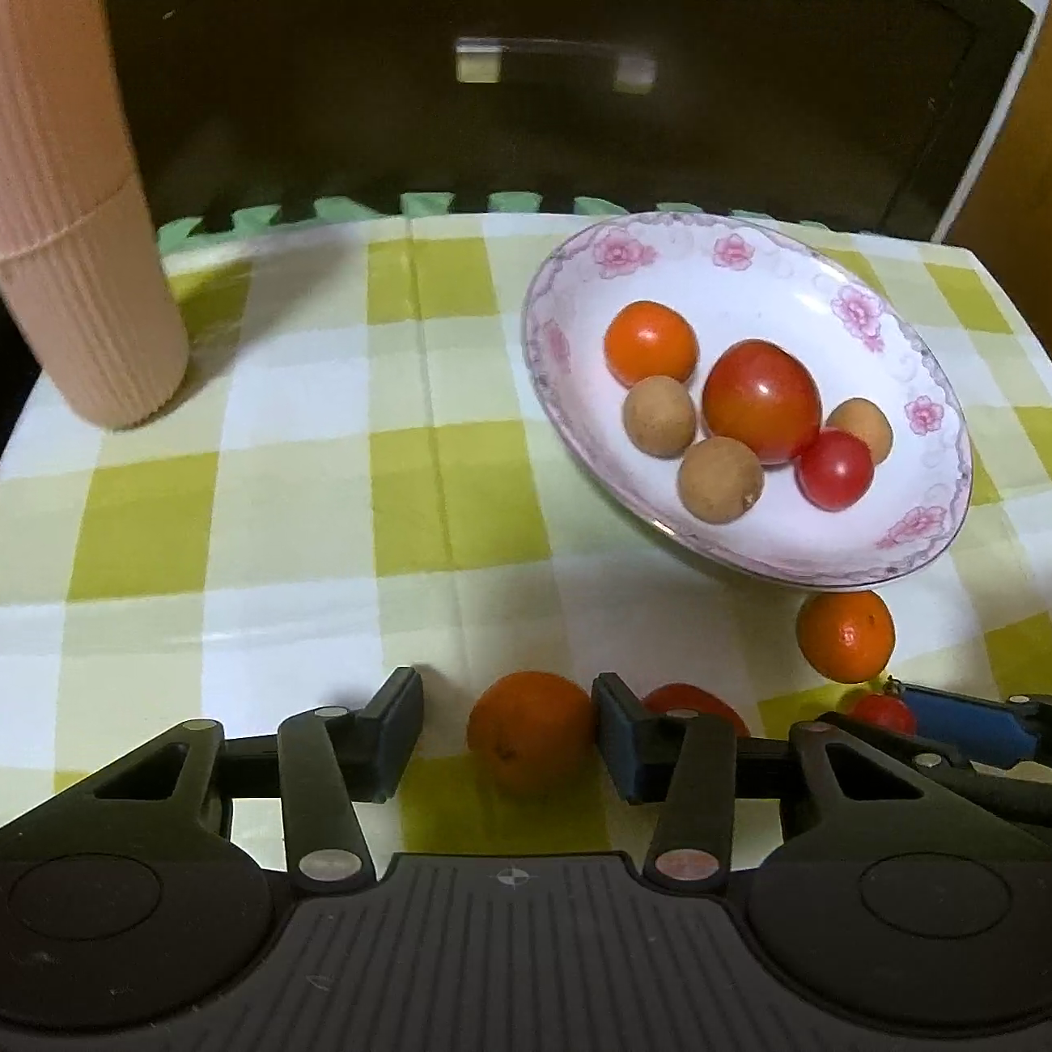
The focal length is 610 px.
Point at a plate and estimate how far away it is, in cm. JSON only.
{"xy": [740, 279], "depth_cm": 24.7}
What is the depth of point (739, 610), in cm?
19.0
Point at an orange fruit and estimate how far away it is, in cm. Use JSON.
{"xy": [529, 735], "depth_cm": 14.0}
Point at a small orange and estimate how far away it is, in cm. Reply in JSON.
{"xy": [844, 629], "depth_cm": 16.7}
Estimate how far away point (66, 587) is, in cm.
16.8
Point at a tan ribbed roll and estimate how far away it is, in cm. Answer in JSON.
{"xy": [120, 326], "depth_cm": 16.2}
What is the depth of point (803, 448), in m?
0.19
